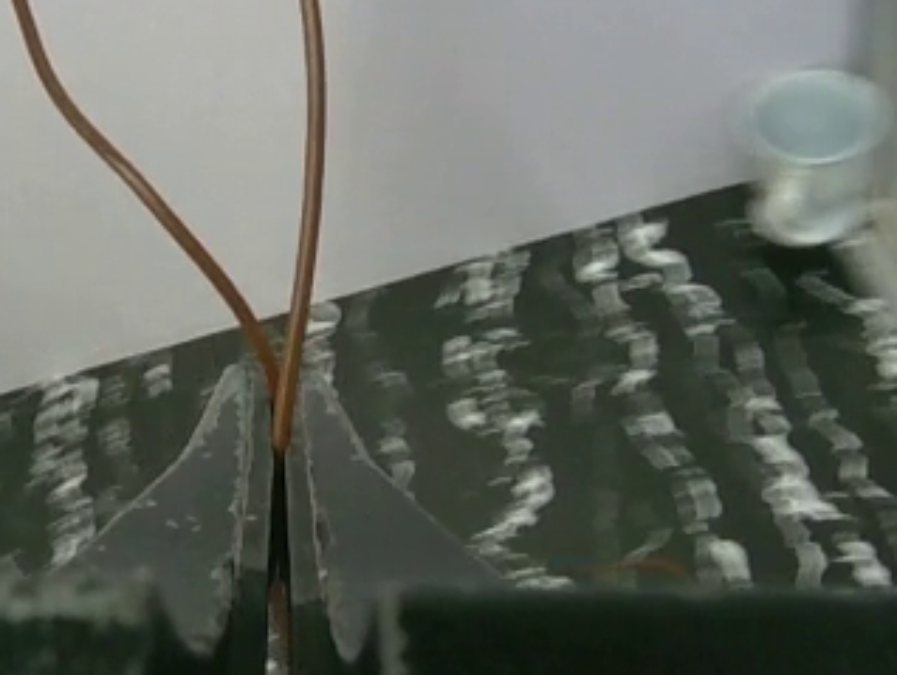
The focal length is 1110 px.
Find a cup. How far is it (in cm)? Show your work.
Location: (808, 125)
Edges: (815, 69), (815, 244)
Apparent span = 244 - 69 = 175 px
Actual span: about 12.1 cm
Depth = focal length * actual span / apparent span = 1110 * 12.1 / 175 = 76.7 cm
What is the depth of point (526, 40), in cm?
71.5
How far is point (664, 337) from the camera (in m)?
0.762
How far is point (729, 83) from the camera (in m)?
0.757
